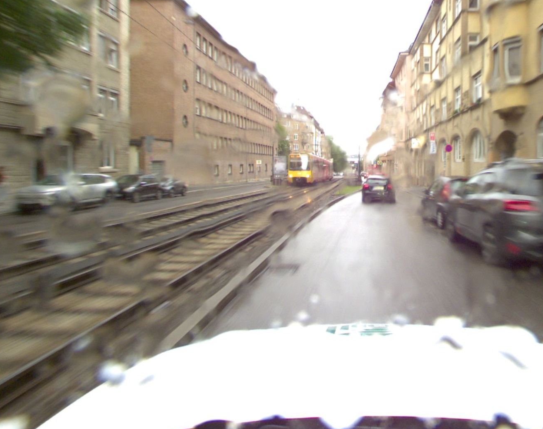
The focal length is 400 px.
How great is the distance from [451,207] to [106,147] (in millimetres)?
26051

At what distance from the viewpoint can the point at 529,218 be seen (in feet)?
15.9

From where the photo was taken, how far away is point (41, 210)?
17.6 metres

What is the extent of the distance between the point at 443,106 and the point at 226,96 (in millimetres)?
28673

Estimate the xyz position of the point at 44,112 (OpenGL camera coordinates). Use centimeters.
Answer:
(-1081, 510, -2208)

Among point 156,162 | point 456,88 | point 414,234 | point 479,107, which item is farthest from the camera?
point 156,162

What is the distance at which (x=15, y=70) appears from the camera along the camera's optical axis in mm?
11052

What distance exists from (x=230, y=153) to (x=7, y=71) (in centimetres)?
3998

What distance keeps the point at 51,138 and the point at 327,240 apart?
20.4 metres

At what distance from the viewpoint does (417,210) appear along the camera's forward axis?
15.5m

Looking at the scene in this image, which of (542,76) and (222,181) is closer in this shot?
(542,76)

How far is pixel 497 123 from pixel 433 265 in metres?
14.4

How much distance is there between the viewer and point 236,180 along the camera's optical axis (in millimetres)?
55658

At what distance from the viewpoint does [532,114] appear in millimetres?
13439

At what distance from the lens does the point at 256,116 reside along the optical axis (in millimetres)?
64893

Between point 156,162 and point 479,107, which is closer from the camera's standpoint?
point 479,107

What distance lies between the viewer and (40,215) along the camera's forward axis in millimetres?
17439

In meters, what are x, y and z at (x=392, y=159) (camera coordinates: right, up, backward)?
(23.67, 10.46, -74.50)

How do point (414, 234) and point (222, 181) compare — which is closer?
point (414, 234)

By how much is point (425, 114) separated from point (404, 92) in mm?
19449

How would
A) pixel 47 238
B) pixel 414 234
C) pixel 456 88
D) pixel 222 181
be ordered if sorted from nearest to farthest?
pixel 414 234 < pixel 47 238 < pixel 456 88 < pixel 222 181

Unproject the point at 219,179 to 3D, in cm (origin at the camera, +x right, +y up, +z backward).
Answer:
(-559, 418, -4929)

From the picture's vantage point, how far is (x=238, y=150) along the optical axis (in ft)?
186
